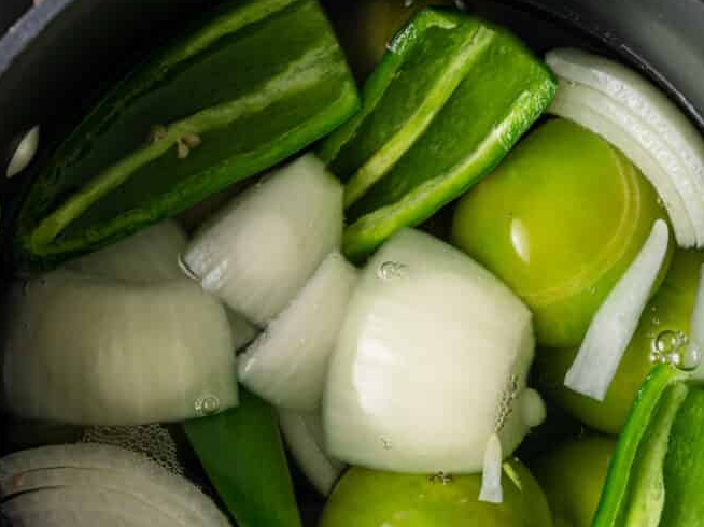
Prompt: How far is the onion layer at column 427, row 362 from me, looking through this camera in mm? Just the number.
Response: 457

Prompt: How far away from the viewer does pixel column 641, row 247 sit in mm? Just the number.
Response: 465

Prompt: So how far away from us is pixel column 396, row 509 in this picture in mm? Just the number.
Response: 459

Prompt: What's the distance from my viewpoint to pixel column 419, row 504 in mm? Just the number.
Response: 458

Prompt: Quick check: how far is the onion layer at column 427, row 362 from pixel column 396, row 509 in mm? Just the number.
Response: 32

